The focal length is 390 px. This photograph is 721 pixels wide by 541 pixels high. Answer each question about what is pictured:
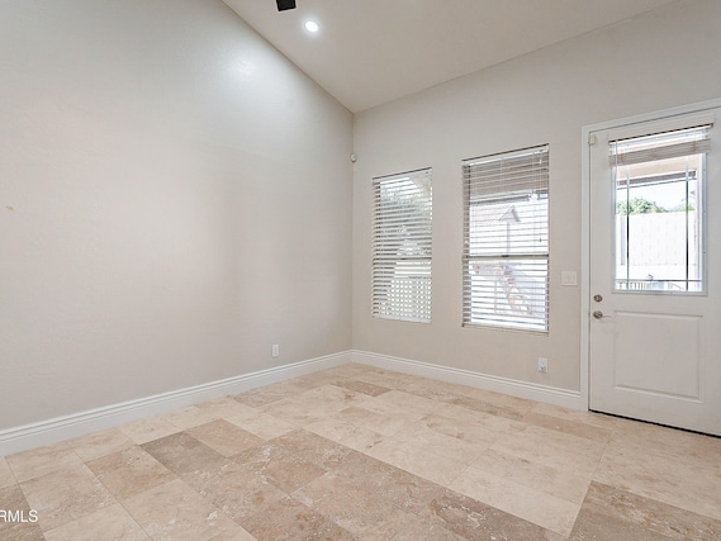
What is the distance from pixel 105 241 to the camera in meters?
2.96

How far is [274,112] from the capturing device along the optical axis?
4.21 meters

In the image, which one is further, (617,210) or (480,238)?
(480,238)

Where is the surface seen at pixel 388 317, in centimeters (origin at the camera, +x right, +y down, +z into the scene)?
(35, 59, 488)

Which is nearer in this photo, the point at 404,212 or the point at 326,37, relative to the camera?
the point at 326,37

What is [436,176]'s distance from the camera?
4.39 m

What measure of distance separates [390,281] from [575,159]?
2.38m

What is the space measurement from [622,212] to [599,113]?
0.88 meters

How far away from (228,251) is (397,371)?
2424 millimetres

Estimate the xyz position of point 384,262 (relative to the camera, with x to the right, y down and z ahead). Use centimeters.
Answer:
(30, -10, 496)

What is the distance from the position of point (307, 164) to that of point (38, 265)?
9.17 ft

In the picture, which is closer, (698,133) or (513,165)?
(698,133)

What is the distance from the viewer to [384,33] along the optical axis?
3.79 metres

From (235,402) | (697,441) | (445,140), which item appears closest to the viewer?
(697,441)

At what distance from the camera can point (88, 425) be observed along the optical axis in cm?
285

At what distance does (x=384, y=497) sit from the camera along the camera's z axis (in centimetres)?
209

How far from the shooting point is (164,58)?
330cm

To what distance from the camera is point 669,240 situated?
121 inches

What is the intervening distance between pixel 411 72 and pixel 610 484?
13.2 ft

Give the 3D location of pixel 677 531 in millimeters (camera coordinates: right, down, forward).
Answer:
(1500, 1238, 1863)

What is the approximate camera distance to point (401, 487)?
2193 mm

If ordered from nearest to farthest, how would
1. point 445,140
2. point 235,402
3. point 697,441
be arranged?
1. point 697,441
2. point 235,402
3. point 445,140

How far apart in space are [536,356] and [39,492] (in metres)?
3.82
